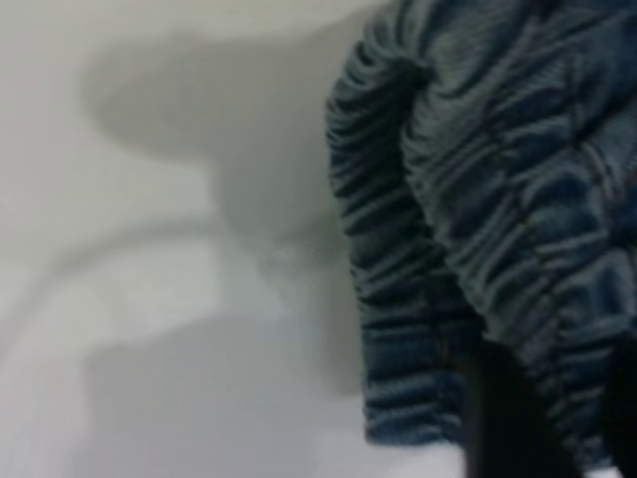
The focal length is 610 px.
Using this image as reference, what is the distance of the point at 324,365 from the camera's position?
0.571 feet

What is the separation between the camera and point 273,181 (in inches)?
6.70

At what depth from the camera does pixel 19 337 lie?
0.164m

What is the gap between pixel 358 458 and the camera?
177 mm

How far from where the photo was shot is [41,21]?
0.163m

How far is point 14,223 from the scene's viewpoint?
163mm

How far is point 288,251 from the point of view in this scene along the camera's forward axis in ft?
0.567

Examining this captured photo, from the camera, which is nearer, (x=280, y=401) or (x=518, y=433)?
(x=518, y=433)

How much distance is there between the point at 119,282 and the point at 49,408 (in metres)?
0.038

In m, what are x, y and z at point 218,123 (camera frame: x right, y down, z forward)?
(-0.030, -0.034, 0.169)

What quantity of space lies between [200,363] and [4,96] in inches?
3.47

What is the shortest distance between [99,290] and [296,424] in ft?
0.218

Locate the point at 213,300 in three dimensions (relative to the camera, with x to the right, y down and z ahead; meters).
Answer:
(-0.031, 0.015, 0.171)

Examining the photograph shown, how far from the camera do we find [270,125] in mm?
170

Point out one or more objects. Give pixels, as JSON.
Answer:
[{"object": "gathered band", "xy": [468, 199]}]

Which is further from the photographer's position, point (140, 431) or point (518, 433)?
point (140, 431)

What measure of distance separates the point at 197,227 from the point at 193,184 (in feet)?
0.039
